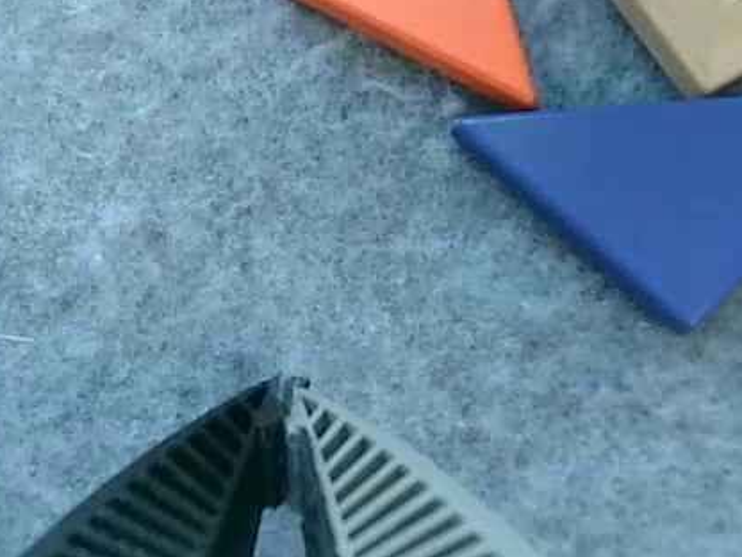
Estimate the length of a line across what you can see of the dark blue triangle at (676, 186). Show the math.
Actual span ≈ 3.4 cm
Endpoints: (670, 102), (687, 332)
Span in pixels = √((687 - 670)² + (332 - 102)²) = 231 px
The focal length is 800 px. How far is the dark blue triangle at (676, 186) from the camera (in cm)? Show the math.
Depth = focal length · actual span / span in pixels = 800 · 3.4 / 231 = 11.8 cm
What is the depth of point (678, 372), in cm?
12.6
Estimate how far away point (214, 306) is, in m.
0.140
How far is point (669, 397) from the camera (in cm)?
12.6
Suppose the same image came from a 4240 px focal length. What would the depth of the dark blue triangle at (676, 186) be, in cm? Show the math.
Depth = focal length · actual span / span in pixels = 4240 · 3.4 / 231 = 62.4 cm
